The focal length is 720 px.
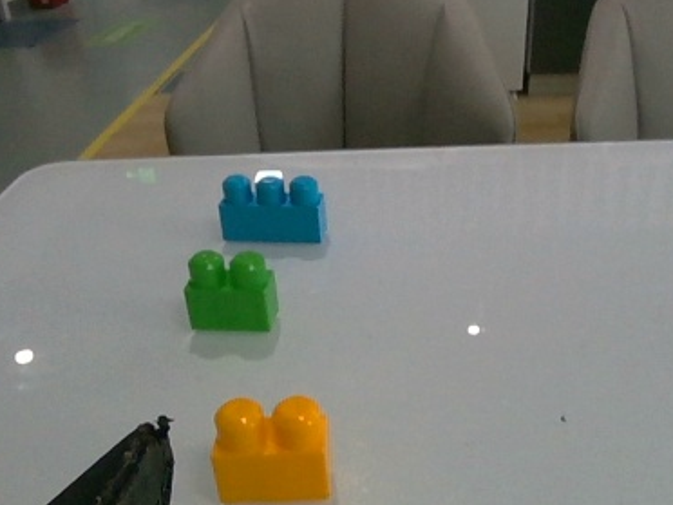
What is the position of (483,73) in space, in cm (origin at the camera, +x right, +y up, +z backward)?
(19.5, 23.6, -94.2)

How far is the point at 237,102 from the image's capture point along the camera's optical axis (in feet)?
3.338

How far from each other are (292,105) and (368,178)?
0.240 m

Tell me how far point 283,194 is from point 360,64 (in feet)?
1.250

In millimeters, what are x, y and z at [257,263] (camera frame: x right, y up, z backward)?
(-58, -8, -549)

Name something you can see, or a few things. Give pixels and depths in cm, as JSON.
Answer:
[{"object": "yellow block", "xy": [274, 449], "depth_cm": 39.7}]

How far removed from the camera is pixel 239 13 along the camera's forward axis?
1.012 metres

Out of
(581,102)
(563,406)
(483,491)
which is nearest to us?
(483,491)

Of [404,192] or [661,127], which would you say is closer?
[404,192]

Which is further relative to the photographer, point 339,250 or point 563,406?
point 339,250

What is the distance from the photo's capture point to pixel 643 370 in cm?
49.6

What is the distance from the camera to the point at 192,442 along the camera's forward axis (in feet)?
1.526

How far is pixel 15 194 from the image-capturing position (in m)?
0.847

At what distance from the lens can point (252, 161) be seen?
0.897 metres

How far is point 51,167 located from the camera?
0.917 metres

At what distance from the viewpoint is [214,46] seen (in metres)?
1.017

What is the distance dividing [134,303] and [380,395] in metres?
0.243

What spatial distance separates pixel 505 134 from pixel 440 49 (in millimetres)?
142
